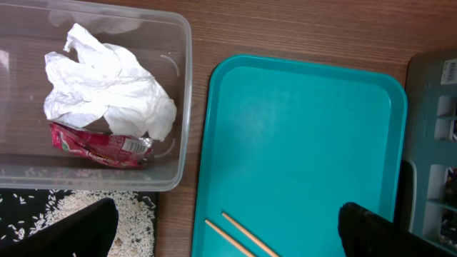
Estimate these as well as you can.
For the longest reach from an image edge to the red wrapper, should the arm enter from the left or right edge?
Right
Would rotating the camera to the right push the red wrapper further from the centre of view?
Yes
